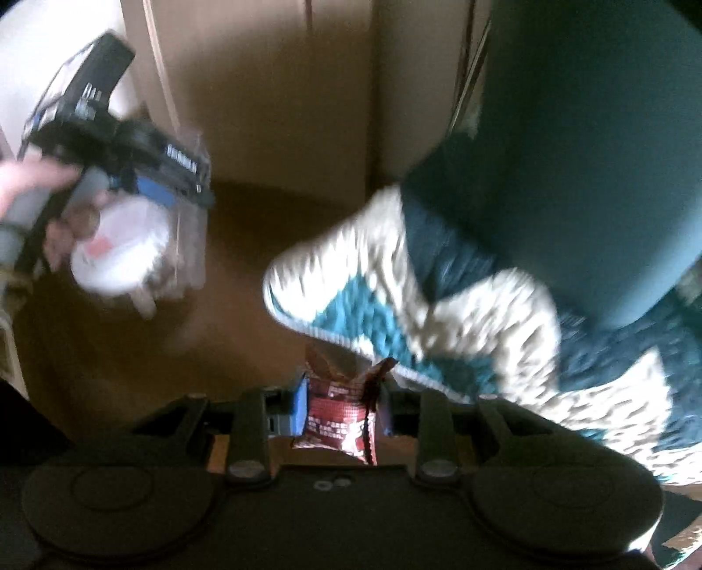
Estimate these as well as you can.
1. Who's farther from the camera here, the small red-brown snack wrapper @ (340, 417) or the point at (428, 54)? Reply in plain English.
The point at (428, 54) is farther.
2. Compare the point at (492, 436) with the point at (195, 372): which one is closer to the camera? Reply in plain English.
The point at (492, 436) is nearer.
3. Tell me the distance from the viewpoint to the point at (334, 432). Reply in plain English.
12.3 centimeters, roughly.
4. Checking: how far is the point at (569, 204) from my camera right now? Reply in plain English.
The camera is 16.7 centimeters from the point at (569, 204).
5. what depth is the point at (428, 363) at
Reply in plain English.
Looks like 34.9 centimeters.
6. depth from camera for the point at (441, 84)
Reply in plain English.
The camera is 57.3 centimeters from the point at (441, 84).
